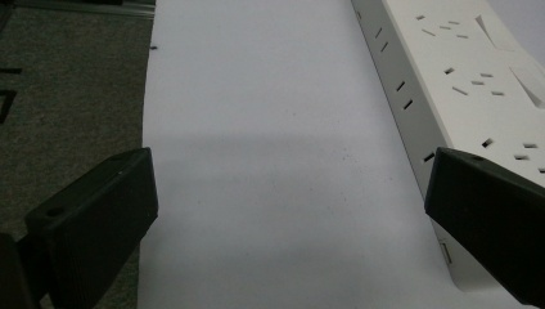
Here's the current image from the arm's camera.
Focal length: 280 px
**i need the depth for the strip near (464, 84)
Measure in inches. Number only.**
5.6

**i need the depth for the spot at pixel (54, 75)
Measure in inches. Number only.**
34.9

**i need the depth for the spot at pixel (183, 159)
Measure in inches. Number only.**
4.8

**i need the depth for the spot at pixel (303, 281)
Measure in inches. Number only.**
4.2

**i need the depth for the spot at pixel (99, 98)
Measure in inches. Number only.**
34.3

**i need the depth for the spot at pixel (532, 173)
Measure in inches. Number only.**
4.7

